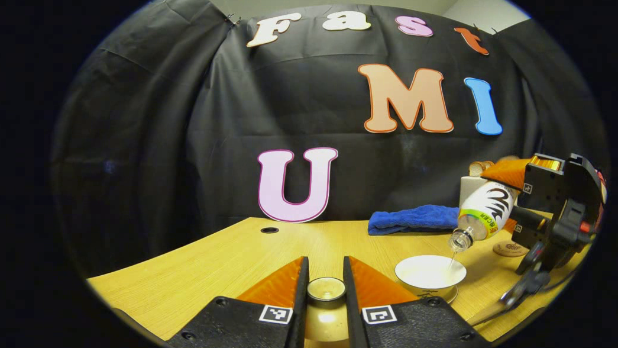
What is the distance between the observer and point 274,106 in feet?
2.37

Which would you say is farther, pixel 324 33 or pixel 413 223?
pixel 324 33

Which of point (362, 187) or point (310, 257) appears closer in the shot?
point (310, 257)

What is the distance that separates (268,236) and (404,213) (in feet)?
1.26

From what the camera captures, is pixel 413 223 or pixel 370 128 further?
pixel 370 128

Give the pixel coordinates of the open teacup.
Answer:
[429, 272]

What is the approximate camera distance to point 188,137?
0.63 metres

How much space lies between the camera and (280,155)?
70.0cm

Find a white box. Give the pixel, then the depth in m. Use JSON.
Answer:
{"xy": [472, 186], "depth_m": 0.426}

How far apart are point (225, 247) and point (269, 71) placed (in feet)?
2.60

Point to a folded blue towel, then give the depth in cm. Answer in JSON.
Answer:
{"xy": [413, 219], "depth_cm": 42.6}

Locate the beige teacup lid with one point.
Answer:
[326,319]

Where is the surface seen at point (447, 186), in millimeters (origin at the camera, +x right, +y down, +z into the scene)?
(515, 51, 570)

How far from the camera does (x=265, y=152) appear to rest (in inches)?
27.87

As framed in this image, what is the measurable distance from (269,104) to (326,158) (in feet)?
1.17

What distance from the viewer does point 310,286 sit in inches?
3.70

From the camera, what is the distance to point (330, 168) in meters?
0.67

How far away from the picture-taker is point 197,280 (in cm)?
21.4

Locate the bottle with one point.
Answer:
[484, 210]

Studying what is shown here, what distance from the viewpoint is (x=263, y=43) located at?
0.75 m

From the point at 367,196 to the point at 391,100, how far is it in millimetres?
423

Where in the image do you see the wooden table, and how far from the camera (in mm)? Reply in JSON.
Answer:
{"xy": [215, 266], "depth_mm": 274}

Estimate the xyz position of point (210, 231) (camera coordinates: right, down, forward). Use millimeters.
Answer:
(-405, 260, 661)
